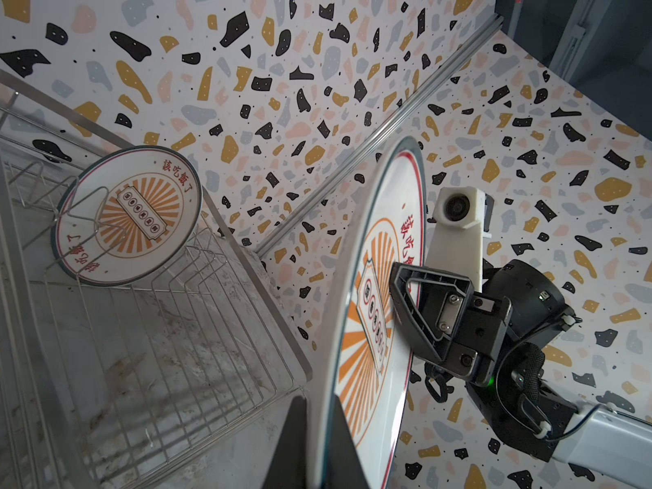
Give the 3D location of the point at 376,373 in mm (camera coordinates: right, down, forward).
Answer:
(28, 67, 151)

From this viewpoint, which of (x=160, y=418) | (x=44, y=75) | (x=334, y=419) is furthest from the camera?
(x=44, y=75)

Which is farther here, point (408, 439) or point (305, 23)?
point (408, 439)

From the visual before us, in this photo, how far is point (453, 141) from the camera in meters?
0.798

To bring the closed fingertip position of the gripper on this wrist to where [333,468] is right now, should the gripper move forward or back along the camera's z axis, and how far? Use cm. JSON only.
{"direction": "back", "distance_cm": 3.1}

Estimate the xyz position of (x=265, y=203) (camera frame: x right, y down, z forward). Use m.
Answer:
(-0.181, -0.111, 0.802)

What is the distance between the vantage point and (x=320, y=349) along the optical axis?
67 millimetres

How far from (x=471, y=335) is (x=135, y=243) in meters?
0.348

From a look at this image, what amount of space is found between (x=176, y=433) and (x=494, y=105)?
96.9 cm

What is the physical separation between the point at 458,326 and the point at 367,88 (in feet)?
2.253

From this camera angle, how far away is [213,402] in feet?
1.154

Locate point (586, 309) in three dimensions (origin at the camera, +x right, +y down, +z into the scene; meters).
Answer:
(0.567, 0.134, 0.624)

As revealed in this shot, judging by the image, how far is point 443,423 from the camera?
0.639m

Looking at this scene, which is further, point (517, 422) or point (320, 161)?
point (320, 161)

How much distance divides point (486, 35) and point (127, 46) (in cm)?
90.0

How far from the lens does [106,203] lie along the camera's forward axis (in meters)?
0.303

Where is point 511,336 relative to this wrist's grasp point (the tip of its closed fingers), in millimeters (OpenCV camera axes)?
(174, 26, 164)

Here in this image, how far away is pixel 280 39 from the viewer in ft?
1.682

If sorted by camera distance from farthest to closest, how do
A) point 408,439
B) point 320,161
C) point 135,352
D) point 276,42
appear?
point 320,161, point 408,439, point 276,42, point 135,352

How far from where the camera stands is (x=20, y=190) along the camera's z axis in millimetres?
316

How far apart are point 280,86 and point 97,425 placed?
1.921 ft

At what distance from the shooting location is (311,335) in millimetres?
802

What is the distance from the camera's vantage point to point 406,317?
177mm

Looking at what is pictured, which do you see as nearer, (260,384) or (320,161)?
(260,384)

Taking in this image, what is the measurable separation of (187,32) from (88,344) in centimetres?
43.1

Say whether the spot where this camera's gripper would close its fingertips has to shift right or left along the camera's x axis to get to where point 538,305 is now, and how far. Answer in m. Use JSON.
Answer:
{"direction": "right", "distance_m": 0.195}

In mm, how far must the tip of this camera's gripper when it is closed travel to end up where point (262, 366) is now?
445
